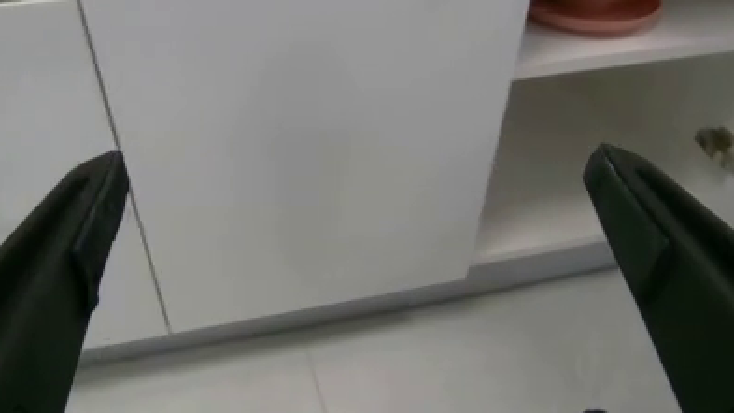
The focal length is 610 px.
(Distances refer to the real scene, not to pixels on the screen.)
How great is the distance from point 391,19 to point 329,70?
0.221ft

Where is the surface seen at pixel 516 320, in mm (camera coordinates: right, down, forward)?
(206, 159, 871)

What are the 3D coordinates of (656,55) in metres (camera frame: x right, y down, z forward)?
(0.306, -0.161, 0.672)

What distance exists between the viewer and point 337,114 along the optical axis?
0.566 meters

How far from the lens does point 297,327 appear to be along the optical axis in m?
0.826

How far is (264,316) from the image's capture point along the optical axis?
0.782 metres

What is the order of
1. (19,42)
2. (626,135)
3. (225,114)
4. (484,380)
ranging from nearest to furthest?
(19,42), (225,114), (484,380), (626,135)

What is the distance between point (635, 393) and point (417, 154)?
45.0 centimetres

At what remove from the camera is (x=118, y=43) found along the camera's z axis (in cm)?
46.5

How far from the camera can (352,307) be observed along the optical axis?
830 mm

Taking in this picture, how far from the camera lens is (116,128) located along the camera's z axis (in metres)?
0.511

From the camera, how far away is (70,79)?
0.472 metres

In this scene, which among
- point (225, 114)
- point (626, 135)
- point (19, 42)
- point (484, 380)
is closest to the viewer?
point (19, 42)

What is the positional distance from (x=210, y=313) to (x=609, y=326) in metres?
0.552

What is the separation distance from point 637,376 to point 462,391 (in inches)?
9.32

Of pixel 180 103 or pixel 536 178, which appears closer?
pixel 180 103

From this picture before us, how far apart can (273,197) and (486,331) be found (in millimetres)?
400

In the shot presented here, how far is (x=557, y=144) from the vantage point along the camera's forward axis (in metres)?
0.973

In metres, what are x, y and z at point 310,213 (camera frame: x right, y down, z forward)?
(-0.059, 0.008, 0.632)

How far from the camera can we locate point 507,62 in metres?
0.596

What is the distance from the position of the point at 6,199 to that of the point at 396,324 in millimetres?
516

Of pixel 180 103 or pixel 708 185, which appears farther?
pixel 708 185

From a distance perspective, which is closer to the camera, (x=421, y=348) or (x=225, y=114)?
(x=225, y=114)
